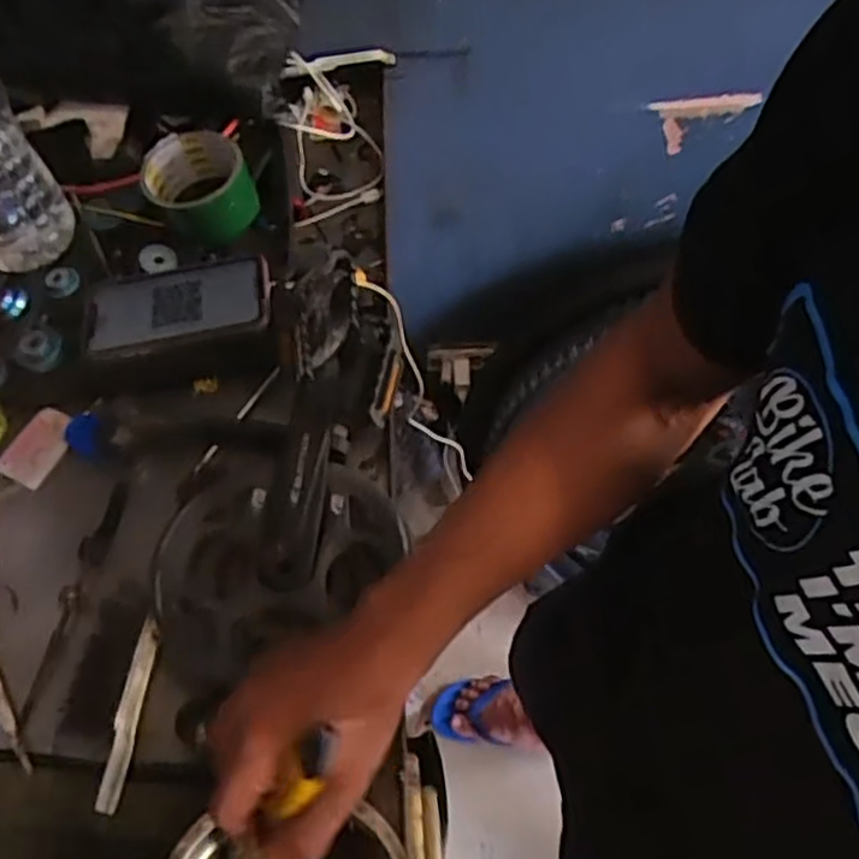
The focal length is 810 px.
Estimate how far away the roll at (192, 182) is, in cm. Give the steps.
Opposite edges: (141, 189), (257, 189)
Physical size parallel to the image plane ≈ 9.9 cm
Size in pixels = 257 - 141 = 116 px
Distance = focal length × physical size / size in pixels = 810 × 9.9 / 116 = 69.1 cm
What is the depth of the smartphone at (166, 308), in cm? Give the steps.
Opposite edges: (84, 323), (270, 290)
Physical size parallel to the image plane ≈ 15.5 cm
Size in pixels = √((270 - 84)² + (323 - 290)²) = 189 px
Distance = focal length × physical size / size in pixels = 810 × 15.5 / 189 = 66.4 cm
